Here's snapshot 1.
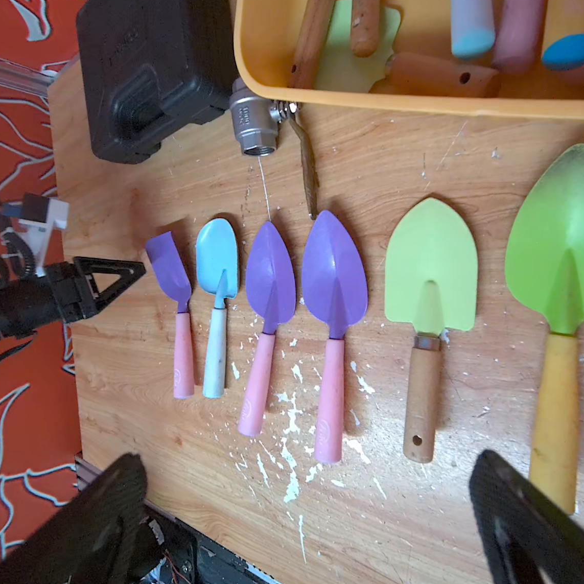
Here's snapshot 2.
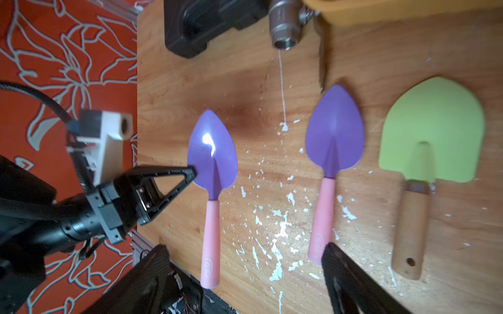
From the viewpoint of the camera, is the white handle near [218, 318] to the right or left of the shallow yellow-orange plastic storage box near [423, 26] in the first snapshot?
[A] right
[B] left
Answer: B
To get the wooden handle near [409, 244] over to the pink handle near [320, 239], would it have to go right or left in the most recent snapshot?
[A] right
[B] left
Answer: B
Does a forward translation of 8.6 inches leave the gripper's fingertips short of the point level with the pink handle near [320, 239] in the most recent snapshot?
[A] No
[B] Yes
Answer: A
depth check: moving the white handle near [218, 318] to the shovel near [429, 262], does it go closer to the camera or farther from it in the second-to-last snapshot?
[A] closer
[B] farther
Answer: A
